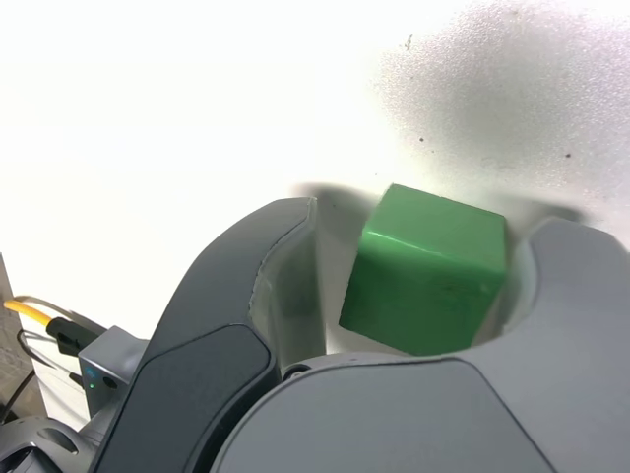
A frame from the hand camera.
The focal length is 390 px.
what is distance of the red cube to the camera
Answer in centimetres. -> I don't see any red cube in this image.
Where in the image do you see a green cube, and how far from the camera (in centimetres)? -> (x=423, y=270), 10.9 cm
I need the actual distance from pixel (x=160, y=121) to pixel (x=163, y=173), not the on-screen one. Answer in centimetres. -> That's roughly 2.5 cm.
